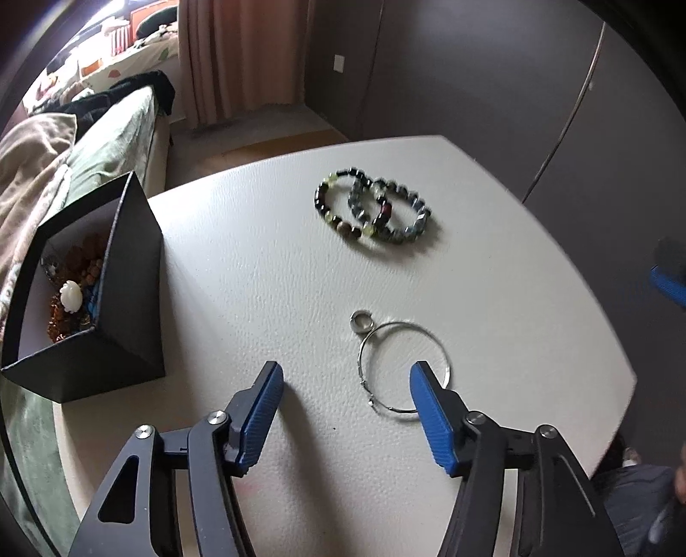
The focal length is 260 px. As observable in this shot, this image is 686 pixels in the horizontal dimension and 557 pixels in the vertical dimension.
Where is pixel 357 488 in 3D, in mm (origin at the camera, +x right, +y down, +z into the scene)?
(6, 89, 99)

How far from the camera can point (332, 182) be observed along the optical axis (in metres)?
0.20

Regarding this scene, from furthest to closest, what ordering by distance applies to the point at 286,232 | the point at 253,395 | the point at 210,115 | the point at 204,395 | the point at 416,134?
the point at 210,115 → the point at 416,134 → the point at 286,232 → the point at 204,395 → the point at 253,395

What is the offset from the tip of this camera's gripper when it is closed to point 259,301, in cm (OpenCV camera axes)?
(-4.8, -3.3, 1.4)

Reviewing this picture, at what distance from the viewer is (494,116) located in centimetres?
45.5

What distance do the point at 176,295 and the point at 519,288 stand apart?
23.6 cm

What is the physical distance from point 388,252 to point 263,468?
0.15 m

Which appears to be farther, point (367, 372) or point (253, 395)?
point (367, 372)

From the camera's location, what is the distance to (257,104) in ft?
3.78

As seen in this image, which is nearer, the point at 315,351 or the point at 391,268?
the point at 315,351

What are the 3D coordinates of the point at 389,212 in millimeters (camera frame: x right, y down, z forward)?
(31, -59, 174)

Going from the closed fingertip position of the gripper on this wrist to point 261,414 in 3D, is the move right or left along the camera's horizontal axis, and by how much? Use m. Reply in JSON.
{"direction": "left", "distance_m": 0.029}

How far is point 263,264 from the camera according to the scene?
0.16 metres

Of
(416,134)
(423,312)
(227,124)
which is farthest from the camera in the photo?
(227,124)

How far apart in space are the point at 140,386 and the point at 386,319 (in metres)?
0.15

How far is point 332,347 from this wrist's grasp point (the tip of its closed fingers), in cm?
1.2

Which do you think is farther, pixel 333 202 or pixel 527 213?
pixel 527 213

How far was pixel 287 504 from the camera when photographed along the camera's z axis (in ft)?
0.30

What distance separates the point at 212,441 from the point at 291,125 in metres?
1.46

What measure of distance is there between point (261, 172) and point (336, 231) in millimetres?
99

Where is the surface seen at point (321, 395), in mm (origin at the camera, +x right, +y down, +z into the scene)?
(-11, 47, 122)

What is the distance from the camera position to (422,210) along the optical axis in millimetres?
187

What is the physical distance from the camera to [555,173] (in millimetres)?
387

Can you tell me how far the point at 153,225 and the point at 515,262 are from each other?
0.27 meters

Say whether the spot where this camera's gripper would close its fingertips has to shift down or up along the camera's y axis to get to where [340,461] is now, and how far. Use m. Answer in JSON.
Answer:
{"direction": "down", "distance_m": 0.041}

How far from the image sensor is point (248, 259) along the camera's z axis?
0.519 ft

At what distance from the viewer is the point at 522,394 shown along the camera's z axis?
127 mm
